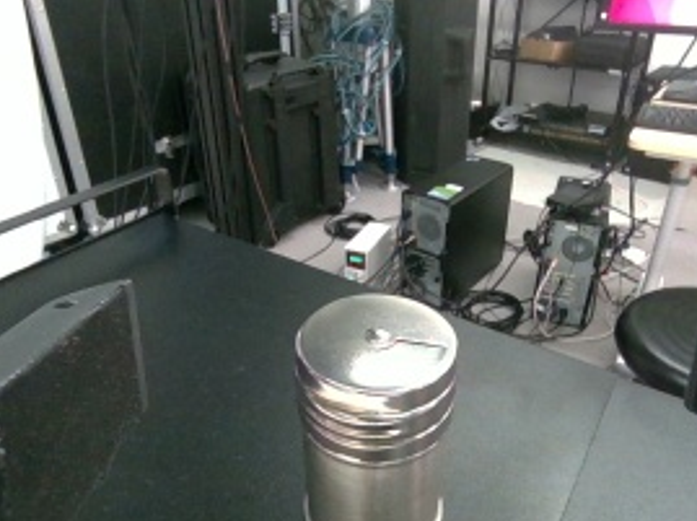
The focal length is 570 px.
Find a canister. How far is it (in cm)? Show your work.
Pixel: (374, 434)
Edges: (304, 435), (441, 435)
Apparent size = 441 - 304 = 137 px
Actual size ~ 3.4 cm
Distance = focal length * actual size / apparent size = 570 * 3.4 / 137 = 14.1 cm
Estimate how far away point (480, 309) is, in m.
1.749
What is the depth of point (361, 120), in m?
2.242
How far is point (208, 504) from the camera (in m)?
0.190
